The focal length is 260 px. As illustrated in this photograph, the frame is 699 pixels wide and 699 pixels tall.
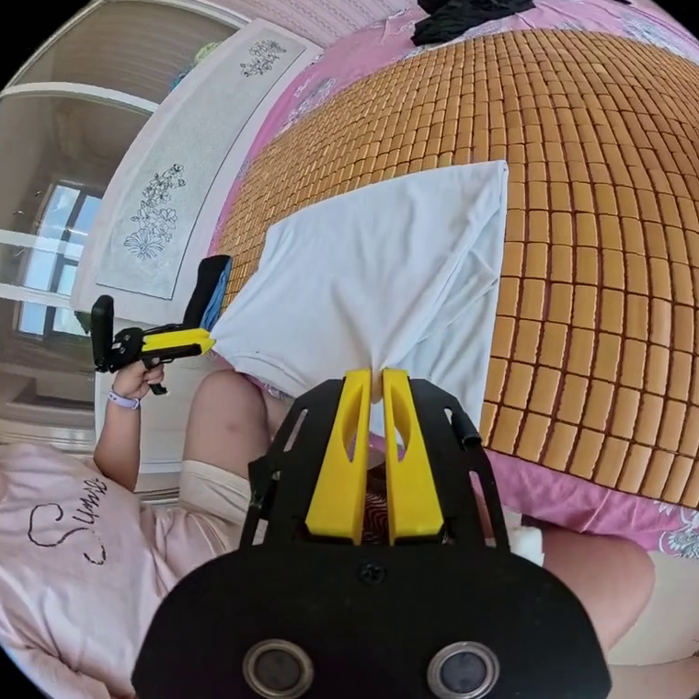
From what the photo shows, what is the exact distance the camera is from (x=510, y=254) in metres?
0.227

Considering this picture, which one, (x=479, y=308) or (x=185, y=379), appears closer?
(x=479, y=308)

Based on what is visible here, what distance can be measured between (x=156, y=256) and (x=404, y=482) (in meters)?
1.280

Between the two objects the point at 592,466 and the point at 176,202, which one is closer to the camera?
the point at 592,466

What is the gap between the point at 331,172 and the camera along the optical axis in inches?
19.20

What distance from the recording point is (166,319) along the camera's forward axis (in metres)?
0.993

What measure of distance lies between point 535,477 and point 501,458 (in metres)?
0.039

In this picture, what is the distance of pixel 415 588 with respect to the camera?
0.119 ft

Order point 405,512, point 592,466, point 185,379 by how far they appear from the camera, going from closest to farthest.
point 405,512 → point 592,466 → point 185,379

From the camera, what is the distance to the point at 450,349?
0.254 meters

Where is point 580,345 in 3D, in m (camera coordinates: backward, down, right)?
(-0.170, -0.008, 0.204)

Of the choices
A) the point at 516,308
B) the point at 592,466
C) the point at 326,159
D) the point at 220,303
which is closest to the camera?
the point at 592,466

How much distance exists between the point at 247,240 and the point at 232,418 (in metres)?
0.520

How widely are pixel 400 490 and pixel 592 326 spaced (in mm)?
234

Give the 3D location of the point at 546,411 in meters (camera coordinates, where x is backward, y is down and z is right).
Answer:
(-0.180, 0.052, 0.174)

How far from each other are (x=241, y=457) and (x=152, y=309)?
89.0cm

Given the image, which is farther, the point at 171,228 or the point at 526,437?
the point at 171,228

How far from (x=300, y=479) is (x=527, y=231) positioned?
302 mm

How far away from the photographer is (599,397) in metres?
0.150

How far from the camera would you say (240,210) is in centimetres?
87.1

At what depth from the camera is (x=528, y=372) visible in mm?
199

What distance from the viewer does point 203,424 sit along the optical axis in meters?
0.512

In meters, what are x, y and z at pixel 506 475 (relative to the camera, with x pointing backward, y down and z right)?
(-0.199, 0.119, 0.150)
